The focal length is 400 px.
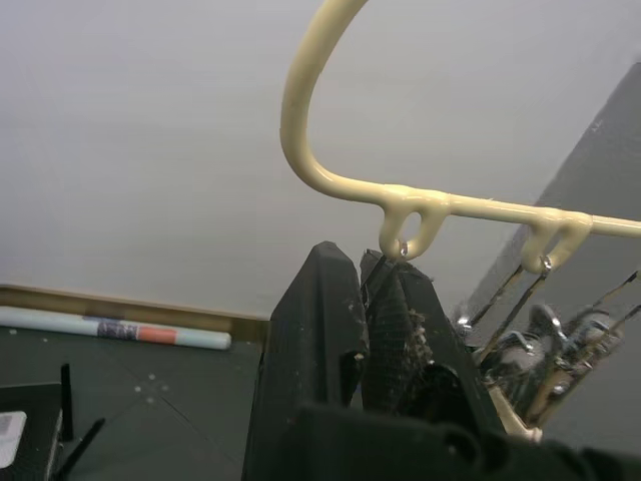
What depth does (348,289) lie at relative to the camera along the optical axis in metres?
0.074

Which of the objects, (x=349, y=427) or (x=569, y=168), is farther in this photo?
(x=569, y=168)

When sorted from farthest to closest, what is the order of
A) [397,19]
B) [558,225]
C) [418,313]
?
[397,19], [558,225], [418,313]

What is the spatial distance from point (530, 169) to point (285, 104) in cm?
75.2

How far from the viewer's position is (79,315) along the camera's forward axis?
80.1 cm

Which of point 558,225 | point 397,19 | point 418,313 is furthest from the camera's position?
point 397,19

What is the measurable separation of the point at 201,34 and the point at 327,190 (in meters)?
0.533

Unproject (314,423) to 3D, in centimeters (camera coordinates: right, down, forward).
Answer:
(-0.1, 2.4, 5.1)

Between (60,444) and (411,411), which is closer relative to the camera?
(411,411)

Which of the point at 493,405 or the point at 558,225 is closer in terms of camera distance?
the point at 493,405

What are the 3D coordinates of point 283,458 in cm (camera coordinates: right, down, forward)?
(-0.5, 3.0, 5.3)

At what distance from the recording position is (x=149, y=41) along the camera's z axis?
1.714 ft

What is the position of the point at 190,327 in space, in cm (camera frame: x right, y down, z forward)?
(-28.1, 18.4, 84.4)

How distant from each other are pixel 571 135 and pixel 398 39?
37.2cm

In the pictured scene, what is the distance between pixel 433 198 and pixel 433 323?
0.029 metres

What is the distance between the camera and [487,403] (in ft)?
0.203

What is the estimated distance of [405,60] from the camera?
0.563 metres

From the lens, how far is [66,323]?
0.783 m

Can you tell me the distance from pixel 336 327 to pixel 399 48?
1.889ft

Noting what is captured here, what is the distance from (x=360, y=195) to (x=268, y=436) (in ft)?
0.163

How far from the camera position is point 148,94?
55.7 centimetres

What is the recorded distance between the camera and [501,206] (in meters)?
0.096

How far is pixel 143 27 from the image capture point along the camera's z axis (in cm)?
51.4
